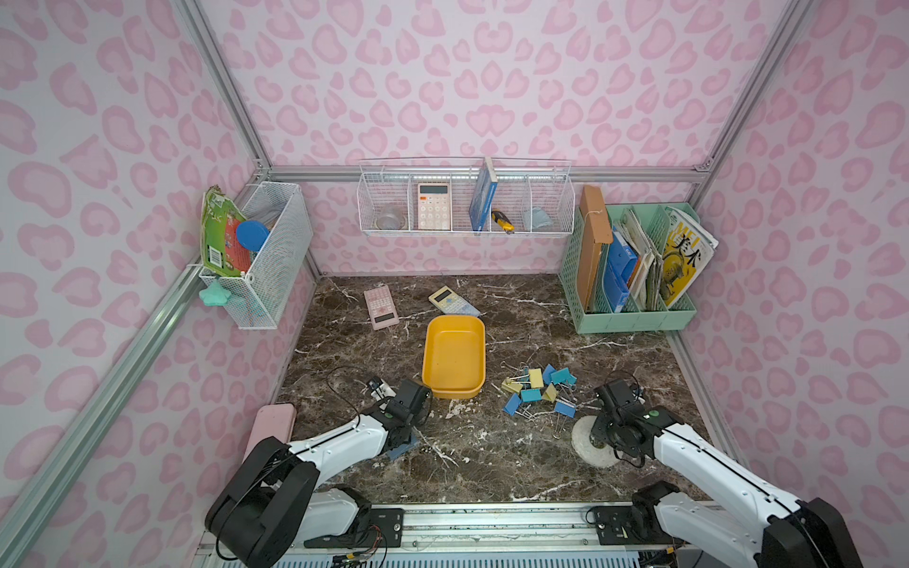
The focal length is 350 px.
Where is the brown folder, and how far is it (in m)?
(594, 230), 0.855 m
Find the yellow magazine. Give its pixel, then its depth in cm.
(690, 246), 99.2 cm
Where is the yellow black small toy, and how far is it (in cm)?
(498, 216), 98.0 cm
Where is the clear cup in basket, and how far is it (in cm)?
(386, 222), 98.0 cm
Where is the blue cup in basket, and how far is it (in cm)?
(536, 218), 103.4 cm
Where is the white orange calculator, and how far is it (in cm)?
(433, 209), 96.3 cm
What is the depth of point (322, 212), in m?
1.091
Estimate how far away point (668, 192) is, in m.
1.047
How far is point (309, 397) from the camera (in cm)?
95.0
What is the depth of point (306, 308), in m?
1.198
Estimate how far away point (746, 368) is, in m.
0.888
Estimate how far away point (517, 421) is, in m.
0.899
